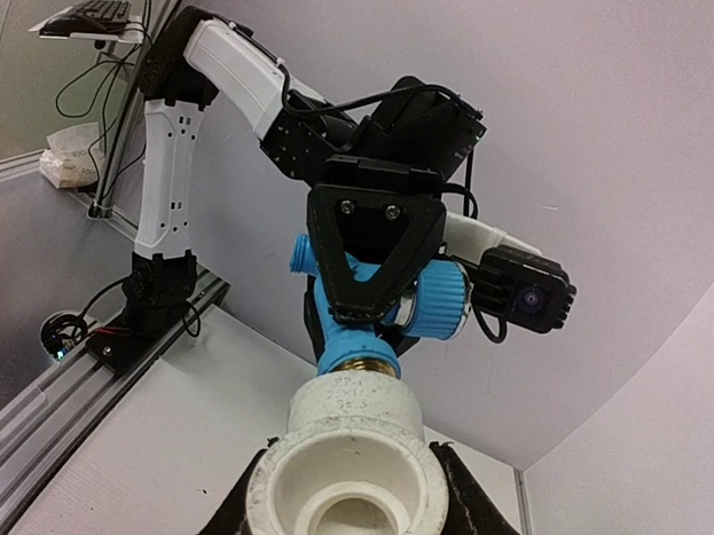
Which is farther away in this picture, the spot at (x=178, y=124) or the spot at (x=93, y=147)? The spot at (x=93, y=147).
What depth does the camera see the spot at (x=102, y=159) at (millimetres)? 662 millimeters.
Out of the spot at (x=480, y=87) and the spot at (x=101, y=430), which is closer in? The spot at (x=101, y=430).
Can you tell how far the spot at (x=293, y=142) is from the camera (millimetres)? 296 millimeters.
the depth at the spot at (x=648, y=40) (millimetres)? 416 millimeters.
